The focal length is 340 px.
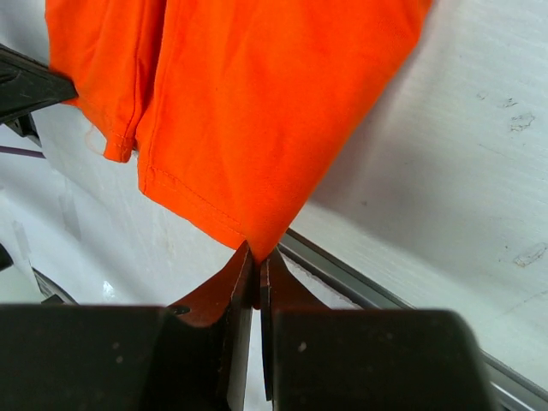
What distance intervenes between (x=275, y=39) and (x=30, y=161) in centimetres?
42.2

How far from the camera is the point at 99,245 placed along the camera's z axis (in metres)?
0.414

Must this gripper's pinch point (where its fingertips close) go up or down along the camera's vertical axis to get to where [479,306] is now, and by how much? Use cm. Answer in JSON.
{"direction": "down", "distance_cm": 2.6}

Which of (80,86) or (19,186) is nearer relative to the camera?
(80,86)

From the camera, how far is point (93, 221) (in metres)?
0.384

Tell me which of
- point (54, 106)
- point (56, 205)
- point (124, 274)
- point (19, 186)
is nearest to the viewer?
point (54, 106)

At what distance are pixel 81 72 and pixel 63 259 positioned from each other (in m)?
0.435

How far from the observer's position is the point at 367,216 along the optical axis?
162 millimetres

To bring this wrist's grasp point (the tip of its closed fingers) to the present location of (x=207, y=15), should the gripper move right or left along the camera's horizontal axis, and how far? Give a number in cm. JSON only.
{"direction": "left", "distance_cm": 2.3}

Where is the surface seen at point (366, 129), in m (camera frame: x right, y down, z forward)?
(0.039, -0.034, 0.142)

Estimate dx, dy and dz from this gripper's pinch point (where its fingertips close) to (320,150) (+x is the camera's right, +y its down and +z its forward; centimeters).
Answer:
(2.4, -4.0, -1.9)

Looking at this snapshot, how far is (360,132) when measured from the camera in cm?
14.4

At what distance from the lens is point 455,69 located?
0.114m

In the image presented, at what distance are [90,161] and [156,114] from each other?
164 mm

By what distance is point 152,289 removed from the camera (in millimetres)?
376

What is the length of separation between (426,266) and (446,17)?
0.335ft

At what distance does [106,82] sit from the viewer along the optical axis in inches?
7.79

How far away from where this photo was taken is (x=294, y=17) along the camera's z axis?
120mm

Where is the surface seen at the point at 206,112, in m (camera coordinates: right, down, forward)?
(-0.032, -0.046, 0.158)

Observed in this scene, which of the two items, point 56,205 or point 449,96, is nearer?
point 449,96

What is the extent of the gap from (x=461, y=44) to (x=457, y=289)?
103mm

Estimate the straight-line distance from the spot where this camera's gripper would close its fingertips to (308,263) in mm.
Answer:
60

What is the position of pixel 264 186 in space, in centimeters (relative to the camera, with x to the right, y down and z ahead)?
(-0.4, -1.0, 13.6)

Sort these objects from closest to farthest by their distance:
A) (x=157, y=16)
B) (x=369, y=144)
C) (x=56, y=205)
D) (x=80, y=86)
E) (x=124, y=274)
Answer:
(x=369, y=144), (x=157, y=16), (x=80, y=86), (x=124, y=274), (x=56, y=205)

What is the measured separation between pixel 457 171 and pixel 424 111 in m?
0.027

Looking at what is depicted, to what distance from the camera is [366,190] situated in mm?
155
